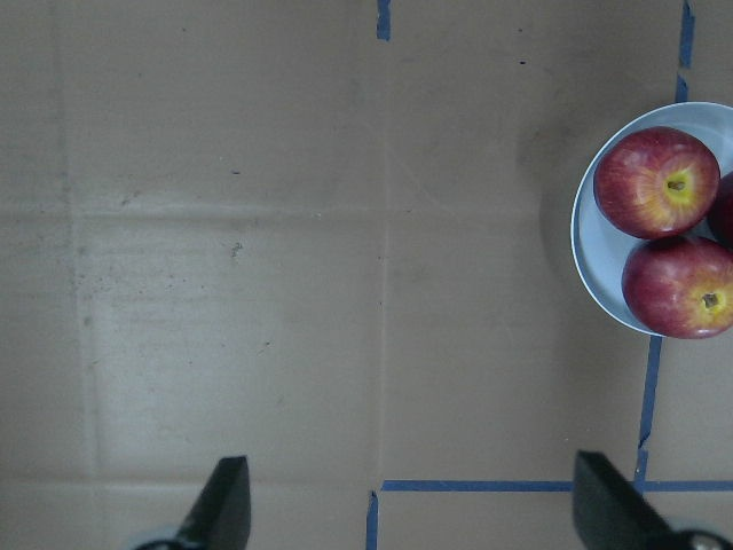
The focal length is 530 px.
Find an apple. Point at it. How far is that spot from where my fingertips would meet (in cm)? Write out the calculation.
Where the fingertips would meet: pixel (408, 468), depth ≈ 16.0 cm
Apple: pixel (657, 178), depth ≈ 35.6 cm
Forward = object depth − fingertip depth = 35.6 − 16.0 = 19.6 cm
Right of the fingertips ≈ 18.3 cm
Down from the fingertips ≈ -12.4 cm
Distance = √(forward² + right² + down²) = √(19.6² + 18.3² + (-12.4)²) = 29.5 cm
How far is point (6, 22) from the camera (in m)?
0.396
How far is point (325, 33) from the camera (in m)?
0.402
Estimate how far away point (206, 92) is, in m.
0.407
